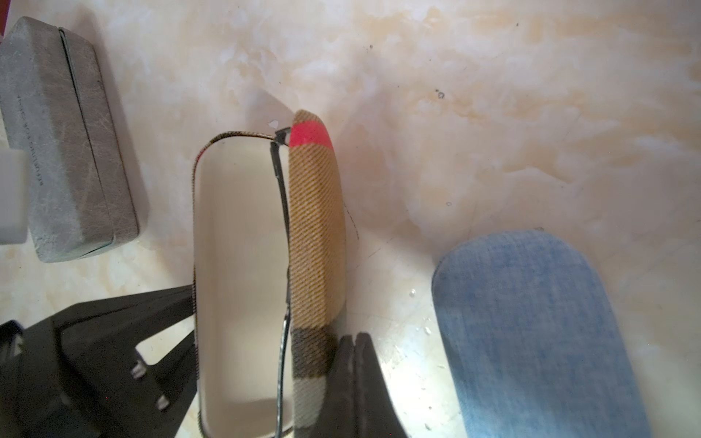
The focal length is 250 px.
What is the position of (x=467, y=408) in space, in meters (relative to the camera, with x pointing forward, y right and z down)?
(0.091, 0.043, 0.066)

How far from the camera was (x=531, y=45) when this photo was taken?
0.383 ft

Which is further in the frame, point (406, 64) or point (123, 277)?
point (123, 277)

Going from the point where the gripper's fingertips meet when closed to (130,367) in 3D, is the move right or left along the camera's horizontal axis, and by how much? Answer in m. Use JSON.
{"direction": "left", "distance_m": 0.103}

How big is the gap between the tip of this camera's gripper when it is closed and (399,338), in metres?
0.055

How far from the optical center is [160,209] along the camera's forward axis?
0.197 metres

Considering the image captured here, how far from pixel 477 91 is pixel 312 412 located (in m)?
0.147

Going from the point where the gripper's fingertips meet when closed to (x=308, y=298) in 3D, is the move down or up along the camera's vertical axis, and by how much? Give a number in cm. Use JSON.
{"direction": "up", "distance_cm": 2.6}

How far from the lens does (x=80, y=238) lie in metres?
0.177

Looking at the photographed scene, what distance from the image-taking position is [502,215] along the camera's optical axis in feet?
0.404

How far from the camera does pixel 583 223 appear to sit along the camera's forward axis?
0.371ft

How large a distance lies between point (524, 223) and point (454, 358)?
7.1cm

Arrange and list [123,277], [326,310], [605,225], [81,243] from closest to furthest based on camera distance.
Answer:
[326,310] → [605,225] → [81,243] → [123,277]

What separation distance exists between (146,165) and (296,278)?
199mm

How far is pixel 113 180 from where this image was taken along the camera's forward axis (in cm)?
20.3

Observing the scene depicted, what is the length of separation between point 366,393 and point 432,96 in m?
0.129

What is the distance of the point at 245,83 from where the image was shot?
167mm

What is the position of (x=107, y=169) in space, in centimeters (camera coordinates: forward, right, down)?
(20.1, -20.0, -3.6)

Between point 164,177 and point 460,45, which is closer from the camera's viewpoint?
point 460,45

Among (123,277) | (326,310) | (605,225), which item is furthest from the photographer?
(123,277)

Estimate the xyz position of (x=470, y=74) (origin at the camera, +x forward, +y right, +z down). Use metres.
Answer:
(0.125, 0.061, -0.068)

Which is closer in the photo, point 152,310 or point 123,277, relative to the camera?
point 152,310

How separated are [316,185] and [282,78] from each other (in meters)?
0.109

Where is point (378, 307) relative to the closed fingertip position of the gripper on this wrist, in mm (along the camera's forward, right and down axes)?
(49, 16, -1)

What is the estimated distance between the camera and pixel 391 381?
0.471 ft

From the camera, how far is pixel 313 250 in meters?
0.082
